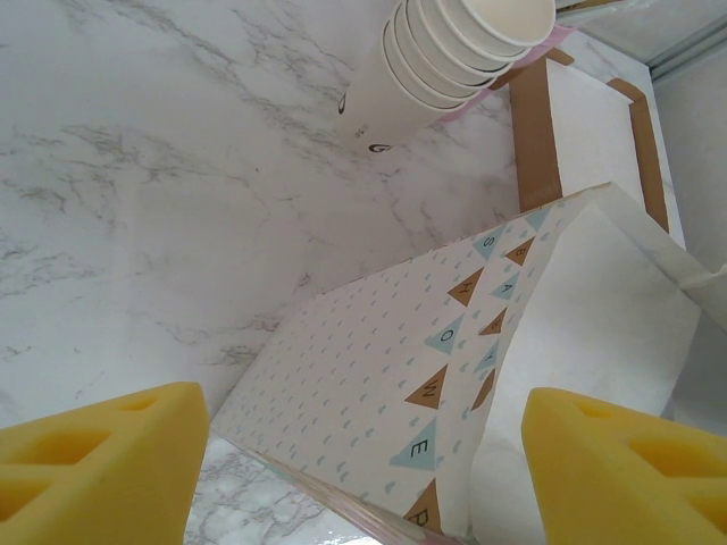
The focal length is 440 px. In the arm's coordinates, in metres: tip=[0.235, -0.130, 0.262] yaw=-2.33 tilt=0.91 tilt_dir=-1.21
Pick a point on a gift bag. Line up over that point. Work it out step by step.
Gift bag: pixel (365, 402)
Going straight down, the gripper lands at: (187, 399)
Offset right in the image ≈ 0.031 m
Offset up in the image ≈ 0.001 m
Image right, in the arm's axes = (cos(yaw), sin(yaw)) = (cos(-2.33), sin(-2.33)) = (-0.688, -0.725)
Image up, in the arm's axes = (-sin(yaw), cos(yaw)) = (0.725, -0.688)
Move = offset right × image right + offset up × image up = 0.031 × (-0.688, -0.725) + 0.001 × (0.725, -0.688) = (-0.021, -0.023) m
Target = tip + move = (0.235, -0.130) + (-0.021, -0.023) = (0.214, -0.153) m
Length of the move = √((-0.021)² + (-0.023)²) = 0.031 m
Lined up already (within 0.02 m)? 0.031 ≥ 0.02, so no
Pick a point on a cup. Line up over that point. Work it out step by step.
Cup: pixel (501, 27)
Going straight down, the gripper lands at: (187, 399)
Offset right in the image ≈ 0.122 m
Offset up in the image ≈ 0.215 m
Image right, in the arm's axes = (cos(yaw), sin(yaw)) = (cos(-2.33), sin(-2.33)) = (-0.688, -0.725)
Image up, in the arm's axes = (-sin(yaw), cos(yaw)) = (0.725, -0.688)
Move = offset right × image right + offset up × image up = 0.122 × (-0.688, -0.725) + 0.215 × (0.725, -0.688) = (0.072, -0.236) m
Target = tip + move = (0.235, -0.130) + (0.072, -0.236) = (0.307, -0.366) m
Length of the move = √(0.072² + (-0.236)²) = 0.247 m
Lined up already (within 0.02 m)? 0.247 ≥ 0.02, so no
